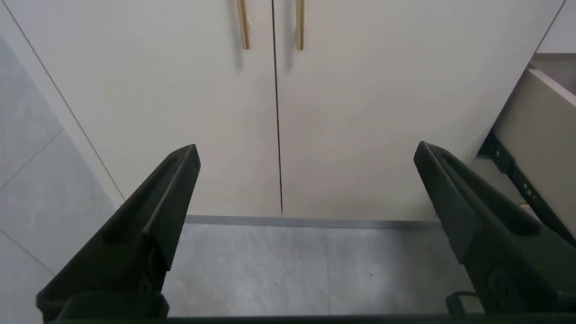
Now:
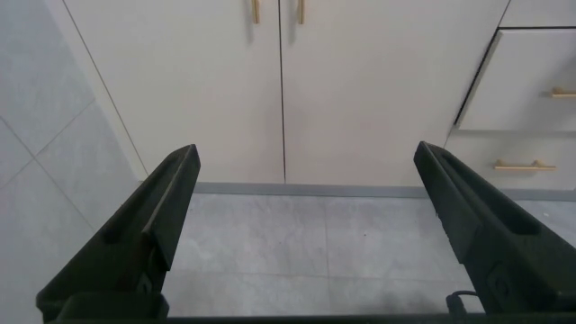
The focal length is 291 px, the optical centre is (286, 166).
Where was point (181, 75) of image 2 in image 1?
[160, 105]
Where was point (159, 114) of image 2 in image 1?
[138, 146]
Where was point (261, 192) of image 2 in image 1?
[256, 222]
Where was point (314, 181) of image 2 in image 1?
[315, 215]
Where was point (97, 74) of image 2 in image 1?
[63, 103]
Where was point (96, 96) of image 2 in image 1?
[64, 127]
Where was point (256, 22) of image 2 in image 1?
[246, 47]
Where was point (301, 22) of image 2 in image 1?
[300, 48]
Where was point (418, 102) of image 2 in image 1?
[435, 135]
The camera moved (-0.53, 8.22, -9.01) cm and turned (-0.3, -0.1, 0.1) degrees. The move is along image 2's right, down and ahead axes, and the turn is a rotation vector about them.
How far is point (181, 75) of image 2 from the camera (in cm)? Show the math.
Same point in image 1: (160, 105)
Lens distortion: small
Corrected for the turn = (160, 105) rotated by (0.3, 0.1, -0.1) degrees = (160, 104)
Shift in y = 104 - 75 = 29 px
Pixels from centre = 104 - 166 = -62 px
Depth = (focal length * move down - pixels from centre * move ahead) / shift = (291 * 8.22 - (-62) * (-9.01)) / 29 = (2392.02 - 558.62) / 29 = 1833.4 / 29 = 63.2 cm
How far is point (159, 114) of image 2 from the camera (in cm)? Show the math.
Same point in image 1: (138, 146)
Lens distortion: small
Corrected for the turn = (138, 146) rotated by (0.3, 0.1, -0.1) degrees = (139, 145)
Shift in y = 145 - 114 = 31 px
Pixels from centre = 145 - 166 = -21 px
Depth = (focal length * move down - pixels from centre * move ahead) / shift = (291 * 8.22 - (-21) * (-9.01)) / 31 = (2392.02 - 189.21) / 31 = 2202.81 / 31 = 71.1 cm
